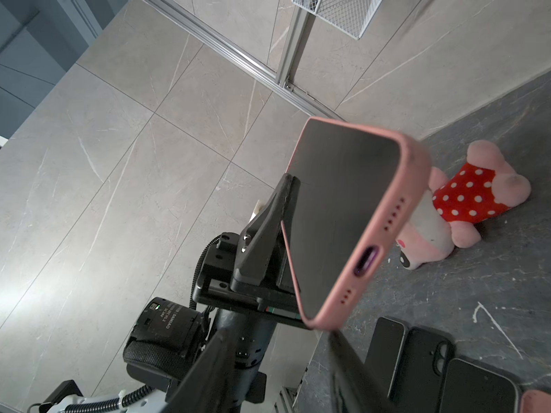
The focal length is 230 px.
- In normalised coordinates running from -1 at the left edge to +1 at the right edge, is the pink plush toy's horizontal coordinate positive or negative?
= positive
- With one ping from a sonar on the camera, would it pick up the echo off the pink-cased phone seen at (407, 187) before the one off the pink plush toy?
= yes
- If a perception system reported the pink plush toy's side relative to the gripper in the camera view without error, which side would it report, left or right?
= right
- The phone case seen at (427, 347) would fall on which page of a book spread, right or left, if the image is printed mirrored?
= left
